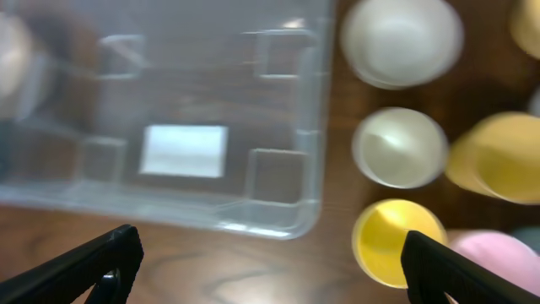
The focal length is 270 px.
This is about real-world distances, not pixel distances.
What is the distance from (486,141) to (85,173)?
0.518m

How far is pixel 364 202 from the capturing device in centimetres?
33.4

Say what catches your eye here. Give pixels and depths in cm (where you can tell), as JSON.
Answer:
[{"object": "white cup", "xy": [399, 145], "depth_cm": 32.7}, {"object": "yellow cup", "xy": [396, 241]}]

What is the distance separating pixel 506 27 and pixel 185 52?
0.422 meters

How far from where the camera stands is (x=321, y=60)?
0.369m

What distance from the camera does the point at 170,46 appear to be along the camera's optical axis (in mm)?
423

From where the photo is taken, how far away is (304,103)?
36.6 cm

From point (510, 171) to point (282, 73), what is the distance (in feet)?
0.891

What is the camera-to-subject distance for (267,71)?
0.382m

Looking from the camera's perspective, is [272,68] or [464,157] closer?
[464,157]

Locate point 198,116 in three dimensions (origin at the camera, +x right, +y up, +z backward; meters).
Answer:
(-0.099, 0.049, -0.396)

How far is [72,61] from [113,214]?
273 millimetres

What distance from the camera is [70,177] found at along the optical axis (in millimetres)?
428

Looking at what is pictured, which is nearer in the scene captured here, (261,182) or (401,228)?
(401,228)

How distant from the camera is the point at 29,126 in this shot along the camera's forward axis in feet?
1.515

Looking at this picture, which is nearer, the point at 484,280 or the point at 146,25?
the point at 484,280

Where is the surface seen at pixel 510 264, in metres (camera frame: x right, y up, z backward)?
(0.211, -0.099, -0.235)

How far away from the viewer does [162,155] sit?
15.73 inches
